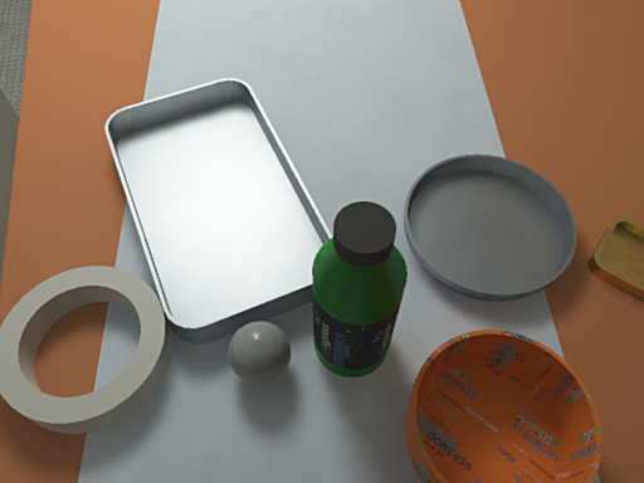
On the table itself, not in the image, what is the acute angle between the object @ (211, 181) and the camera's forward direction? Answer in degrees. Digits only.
24
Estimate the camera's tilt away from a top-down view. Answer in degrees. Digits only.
33
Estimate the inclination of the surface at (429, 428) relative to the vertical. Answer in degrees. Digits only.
90
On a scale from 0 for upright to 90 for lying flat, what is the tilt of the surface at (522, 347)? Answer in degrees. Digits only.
1
